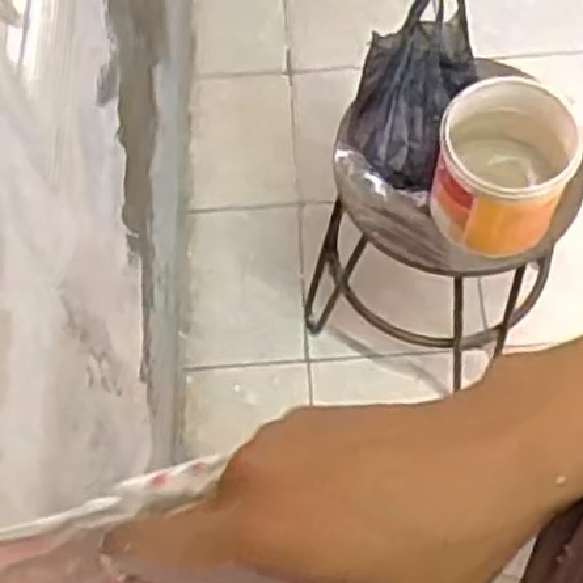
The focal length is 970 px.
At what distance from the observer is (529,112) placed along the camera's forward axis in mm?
1131

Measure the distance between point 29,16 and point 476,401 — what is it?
0.782 meters

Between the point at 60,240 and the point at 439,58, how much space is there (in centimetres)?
55.2

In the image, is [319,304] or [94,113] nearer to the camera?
[94,113]

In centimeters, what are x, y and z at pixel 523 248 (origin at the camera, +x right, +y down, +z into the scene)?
(27.8, -5.2, 116.4)

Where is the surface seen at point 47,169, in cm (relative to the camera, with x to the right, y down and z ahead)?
(-23.8, -11.9, 94.8)

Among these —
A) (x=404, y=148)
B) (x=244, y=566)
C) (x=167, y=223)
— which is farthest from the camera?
(x=167, y=223)

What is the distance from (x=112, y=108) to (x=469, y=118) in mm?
442

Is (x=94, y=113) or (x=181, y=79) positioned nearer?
(x=94, y=113)

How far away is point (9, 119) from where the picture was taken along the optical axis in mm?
841

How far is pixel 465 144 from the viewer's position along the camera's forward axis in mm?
1194

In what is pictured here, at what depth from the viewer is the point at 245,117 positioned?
1.820m

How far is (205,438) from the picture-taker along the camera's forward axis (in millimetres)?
1620

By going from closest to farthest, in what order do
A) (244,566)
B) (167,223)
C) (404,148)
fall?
(244,566), (404,148), (167,223)

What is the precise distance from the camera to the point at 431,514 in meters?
0.309

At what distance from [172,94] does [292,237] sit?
0.330m

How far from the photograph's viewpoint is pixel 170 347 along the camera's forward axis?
1583 millimetres

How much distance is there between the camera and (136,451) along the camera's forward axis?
1279 mm

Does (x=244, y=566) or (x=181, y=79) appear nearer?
(x=244, y=566)

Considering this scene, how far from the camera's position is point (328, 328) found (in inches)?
64.68

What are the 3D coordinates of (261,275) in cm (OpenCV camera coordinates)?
(-5.4, -2.9, 176.1)

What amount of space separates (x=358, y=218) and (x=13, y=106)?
1.656 feet

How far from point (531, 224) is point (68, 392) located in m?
0.560
